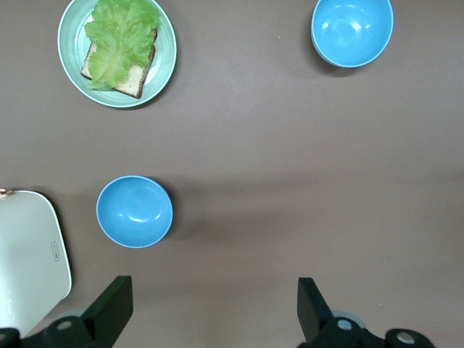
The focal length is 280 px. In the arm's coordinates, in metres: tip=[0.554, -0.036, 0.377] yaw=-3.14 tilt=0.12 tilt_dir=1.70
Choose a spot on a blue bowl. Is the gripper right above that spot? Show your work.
Blue bowl: pixel (135, 211)
Going straight down, the gripper lands at: (225, 168)
Gap right in the picture: about -0.176 m
Gap up in the picture: about -0.077 m
Picture right, in the arm's axes = (cos(yaw), sin(yaw)) = (cos(-3.14), sin(-3.14)) = (-1.000, -0.002)
Picture up, in the arm's axes = (-sin(yaw), cos(yaw)) = (0.002, -1.000)
Move = gap right * picture right + gap up * picture up = -0.176 * (-1.000, -0.002) + (-0.077) * (0.002, -1.000) = (0.176, 0.077) m
Goal = tip + move = (0.554, -0.036) + (0.176, 0.077) = (0.730, 0.041) m
Length of the move = sqrt(0.176^2 + 0.077^2) = 0.192 m
Lined up (within 0.02 m)? 0.192 >= 0.02, so no
